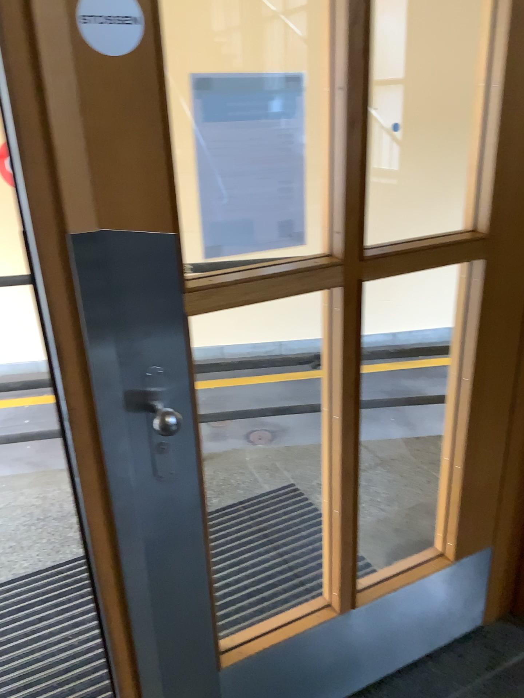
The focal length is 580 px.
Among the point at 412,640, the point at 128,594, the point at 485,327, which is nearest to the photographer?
the point at 128,594

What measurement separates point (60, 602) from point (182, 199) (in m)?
1.53

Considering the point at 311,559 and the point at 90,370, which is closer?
the point at 90,370

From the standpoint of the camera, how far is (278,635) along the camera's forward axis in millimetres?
1396

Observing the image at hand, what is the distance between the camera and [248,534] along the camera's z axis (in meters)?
2.20

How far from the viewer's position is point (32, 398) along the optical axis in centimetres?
251

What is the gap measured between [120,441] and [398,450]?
6.35 ft

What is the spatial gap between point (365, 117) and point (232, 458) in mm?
1984

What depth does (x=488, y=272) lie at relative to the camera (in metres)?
1.30

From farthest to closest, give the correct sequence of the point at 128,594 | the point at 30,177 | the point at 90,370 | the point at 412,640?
the point at 412,640
the point at 128,594
the point at 90,370
the point at 30,177

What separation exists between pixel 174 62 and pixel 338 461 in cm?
86

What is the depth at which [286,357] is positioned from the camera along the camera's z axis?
2.57 m

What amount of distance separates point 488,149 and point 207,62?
615 millimetres

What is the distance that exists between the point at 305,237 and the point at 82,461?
0.59m

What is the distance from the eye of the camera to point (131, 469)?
106cm

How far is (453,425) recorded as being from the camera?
1.48 meters

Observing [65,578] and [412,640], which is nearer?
[412,640]

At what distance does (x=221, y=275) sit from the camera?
1.05 m

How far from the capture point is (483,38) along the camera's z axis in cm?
117

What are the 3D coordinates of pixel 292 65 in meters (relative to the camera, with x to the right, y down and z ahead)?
(0.05, -0.48, 1.02)

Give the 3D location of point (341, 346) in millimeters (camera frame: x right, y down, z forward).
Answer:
(166, 10, 1203)

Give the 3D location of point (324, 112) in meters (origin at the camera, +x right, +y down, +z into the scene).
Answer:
(0.12, -0.42, 1.07)

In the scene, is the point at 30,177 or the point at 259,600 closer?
the point at 30,177
